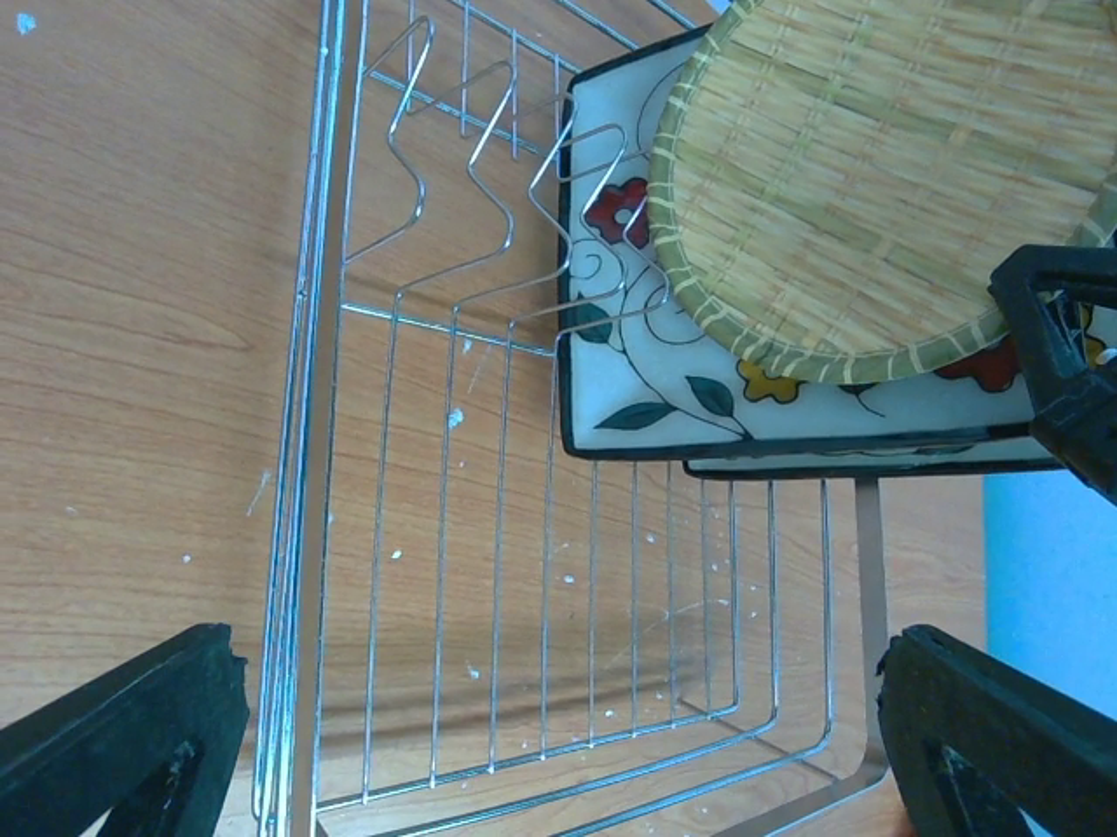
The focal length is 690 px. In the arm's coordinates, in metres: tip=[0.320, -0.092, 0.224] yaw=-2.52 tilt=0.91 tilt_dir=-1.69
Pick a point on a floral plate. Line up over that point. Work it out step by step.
Floral plate: pixel (650, 391)
Where the gripper would land: (293, 616)
Offset right in the picture ≈ 0.176 m
Offset up in the picture ≈ 0.091 m
Picture right, in the arm's axes = (cos(yaw), sin(yaw)) = (cos(-2.52), sin(-2.52)) = (-0.813, -0.582)
Picture up, in the arm's axes = (-sin(yaw), cos(yaw)) = (0.582, -0.813)
Move = offset right × picture right + offset up × picture up = 0.176 × (-0.813, -0.582) + 0.091 × (0.582, -0.813) = (-0.090, -0.176) m
New position = tip + move = (0.320, -0.092) + (-0.090, -0.176) = (0.230, -0.268) m
Distance to move = √((-0.090)² + (-0.176)²) = 0.198 m
Lined up before moving (within 0.02 m)? 0.198 ≥ 0.02, so no
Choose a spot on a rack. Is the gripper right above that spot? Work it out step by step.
Rack: pixel (541, 628)
Where the gripper would land: (293, 616)
Offset right in the picture ≈ 0.168 m
Offset up in the picture ≈ -0.023 m
Picture right, in the arm's axes = (cos(yaw), sin(yaw)) = (cos(-2.52), sin(-2.52)) = (-0.813, -0.582)
Picture up, in the arm's axes = (-sin(yaw), cos(yaw)) = (0.582, -0.813)
Move = offset right × picture right + offset up × picture up = 0.168 × (-0.813, -0.582) + (-0.023) × (0.582, -0.813) = (-0.150, -0.079) m
New position = tip + move = (0.320, -0.092) + (-0.150, -0.079) = (0.170, -0.171) m
Distance to move = √((-0.150)² + (-0.079)²) = 0.170 m
Lined up (within 0.02 m)? 0.170 ≥ 0.02, so no
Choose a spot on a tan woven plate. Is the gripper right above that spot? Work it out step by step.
Tan woven plate: pixel (859, 156)
Where the gripper would land: (293, 616)
Offset right in the picture ≈ 0.200 m
Offset up in the picture ≈ 0.178 m
Picture right, in the arm's axes = (cos(yaw), sin(yaw)) = (cos(-2.52), sin(-2.52)) = (-0.813, -0.582)
Picture up, in the arm's axes = (-sin(yaw), cos(yaw)) = (0.582, -0.813)
Move = offset right × picture right + offset up × picture up = 0.200 × (-0.813, -0.582) + 0.178 × (0.582, -0.813) = (-0.059, -0.261) m
New position = tip + move = (0.320, -0.092) + (-0.059, -0.261) = (0.261, -0.353) m
Distance to move = √((-0.059)² + (-0.261)²) = 0.268 m
Lined up (within 0.02 m)? 0.268 ≥ 0.02, so no
